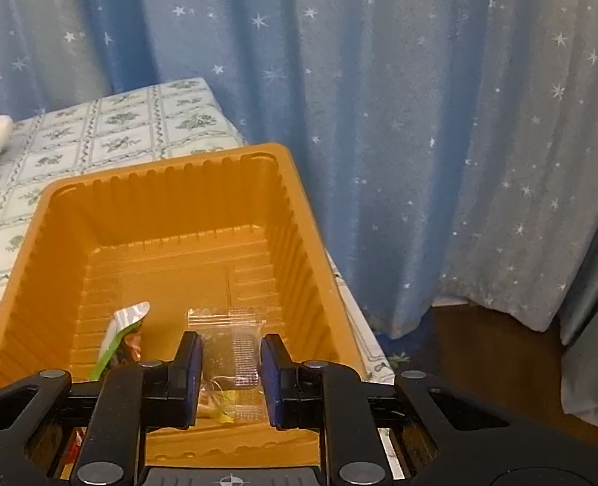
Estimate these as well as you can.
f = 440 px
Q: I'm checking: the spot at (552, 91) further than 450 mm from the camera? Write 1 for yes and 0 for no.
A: 1
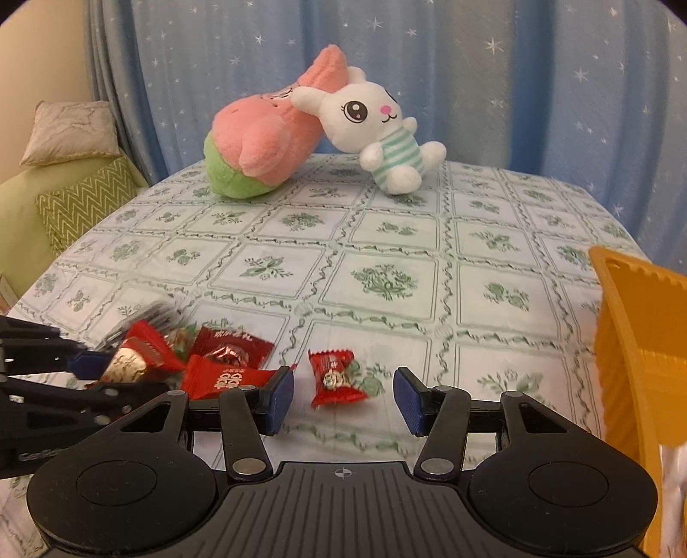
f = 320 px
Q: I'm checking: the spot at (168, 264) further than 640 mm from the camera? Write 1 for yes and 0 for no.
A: 0
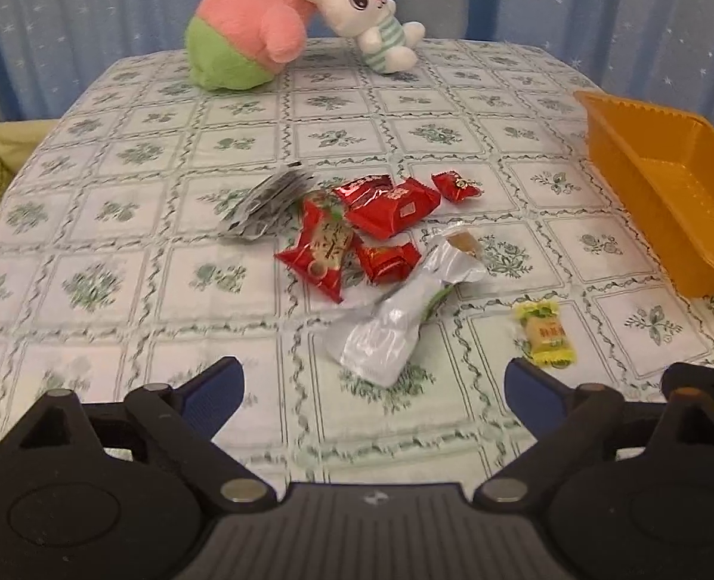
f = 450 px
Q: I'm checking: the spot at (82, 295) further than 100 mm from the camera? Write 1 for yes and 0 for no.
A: 1
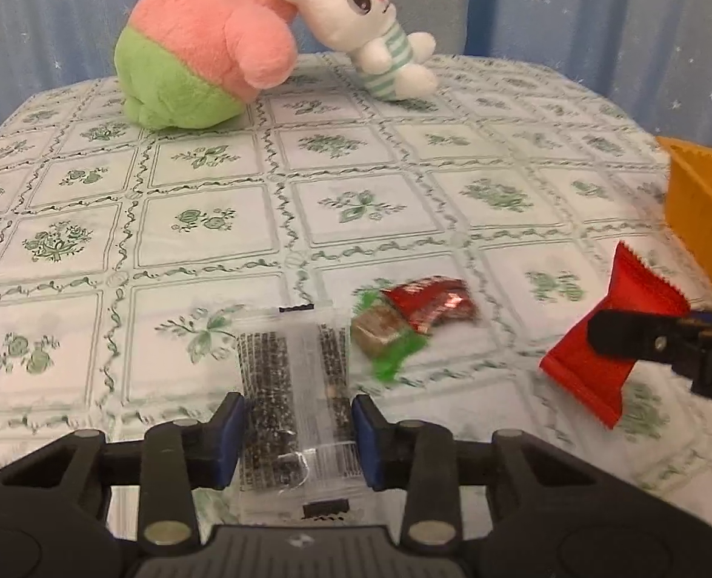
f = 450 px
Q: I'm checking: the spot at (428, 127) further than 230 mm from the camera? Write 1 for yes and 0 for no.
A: 1
